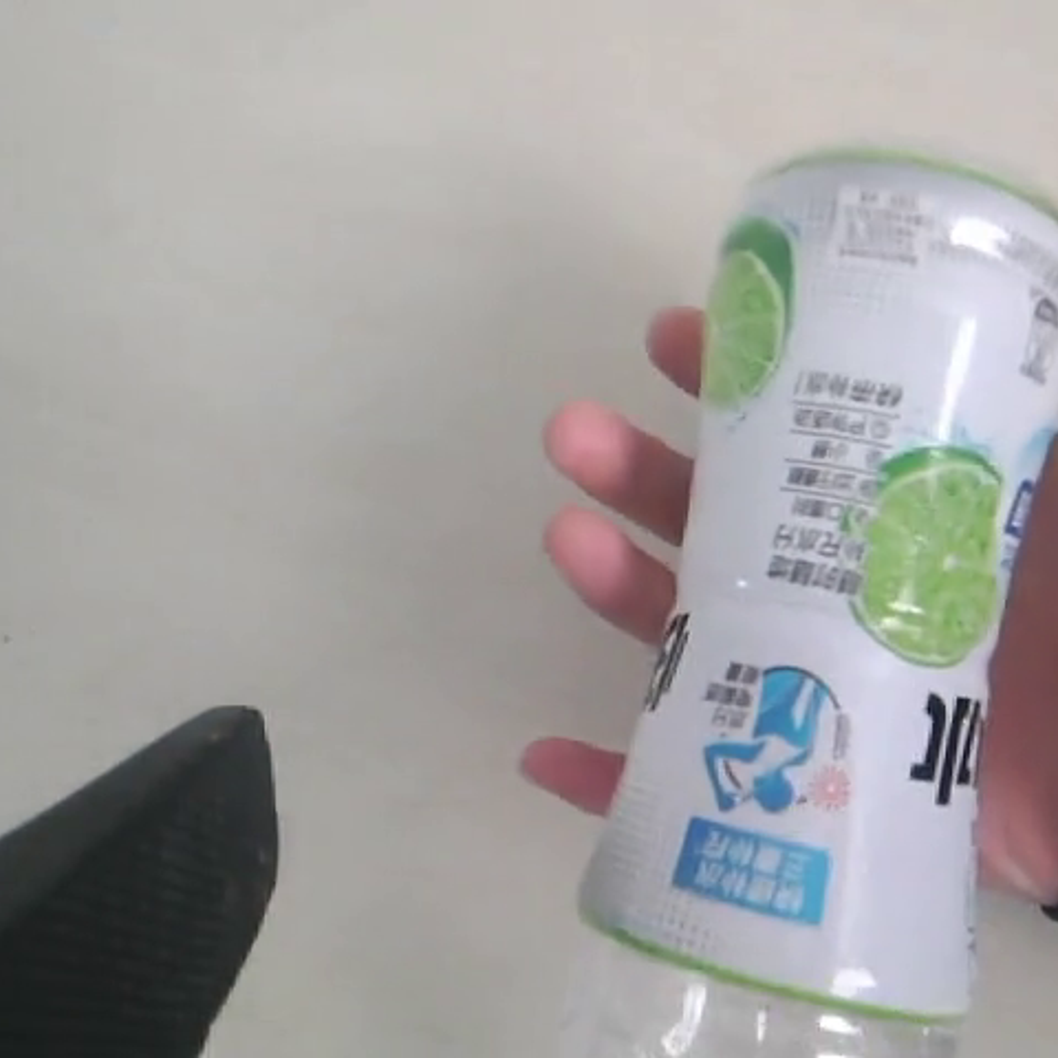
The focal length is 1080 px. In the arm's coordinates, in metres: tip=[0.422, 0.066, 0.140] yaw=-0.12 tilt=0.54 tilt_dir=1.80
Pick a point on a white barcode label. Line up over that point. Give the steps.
White barcode label: at (882, 225)
Going straight down, the gripper lands at: (704, 757)
Offset right in the picture ≈ 0.023 m
Offset up in the picture ≈ 0.072 m
Picture right, in the arm's axes = (cos(yaw), sin(yaw)) = (cos(-0.12), sin(-0.12)) = (0.993, -0.120)
Picture up, in the arm's axes = (-sin(yaw), cos(yaw)) = (0.120, 0.993)
Move = offset right * picture right + offset up * picture up = 0.023 * (0.993, -0.120) + 0.072 * (0.120, 0.993) = (0.031, 0.069) m
Target = tip + move = (0.422, 0.066) + (0.031, 0.069) = (0.453, 0.135) m
Distance to move = sqrt(0.031^2 + 0.069^2) = 0.076 m
Lined up before moving (within 0.02 m)? 0.076 >= 0.02, so no
